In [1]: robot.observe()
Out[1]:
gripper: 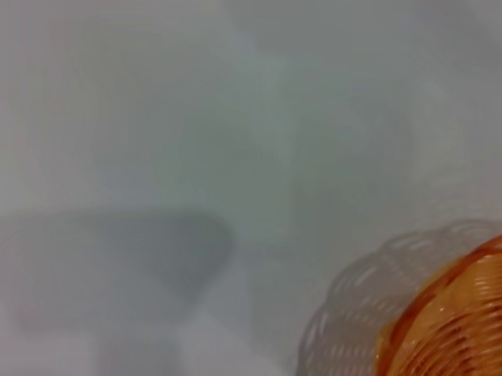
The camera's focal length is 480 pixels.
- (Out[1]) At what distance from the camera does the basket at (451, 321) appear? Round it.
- 21 cm.
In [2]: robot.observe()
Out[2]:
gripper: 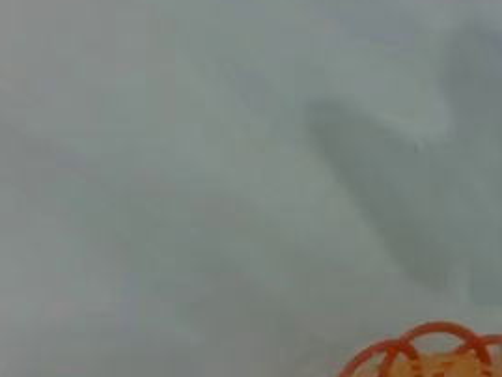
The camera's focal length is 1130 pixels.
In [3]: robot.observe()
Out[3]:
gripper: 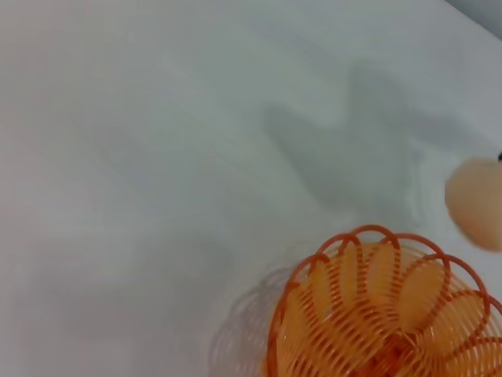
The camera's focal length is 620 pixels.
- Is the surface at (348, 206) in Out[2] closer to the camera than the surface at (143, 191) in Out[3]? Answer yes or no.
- No.
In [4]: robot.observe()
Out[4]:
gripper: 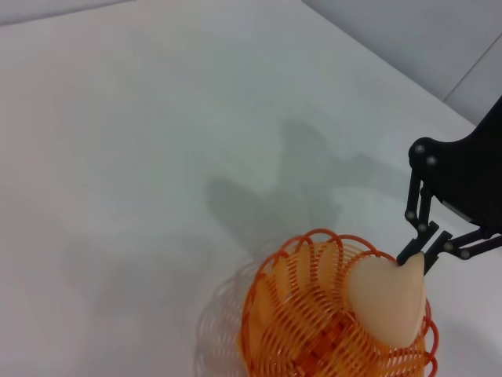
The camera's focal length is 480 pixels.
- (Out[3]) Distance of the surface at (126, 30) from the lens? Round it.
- 48 cm.
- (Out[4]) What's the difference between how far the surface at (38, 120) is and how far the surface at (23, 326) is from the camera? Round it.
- 11 cm.
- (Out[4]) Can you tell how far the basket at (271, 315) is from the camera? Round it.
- 32 cm.
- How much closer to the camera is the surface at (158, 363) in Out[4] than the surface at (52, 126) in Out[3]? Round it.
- 9 cm.
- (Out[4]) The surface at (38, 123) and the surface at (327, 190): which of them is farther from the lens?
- The surface at (327, 190).
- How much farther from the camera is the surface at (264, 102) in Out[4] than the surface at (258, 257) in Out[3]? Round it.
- 17 cm.
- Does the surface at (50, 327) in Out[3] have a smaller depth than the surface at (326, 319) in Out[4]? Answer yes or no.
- Yes.
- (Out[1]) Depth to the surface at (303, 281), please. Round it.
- 22 cm.
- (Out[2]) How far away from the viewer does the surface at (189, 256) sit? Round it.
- 41 cm.
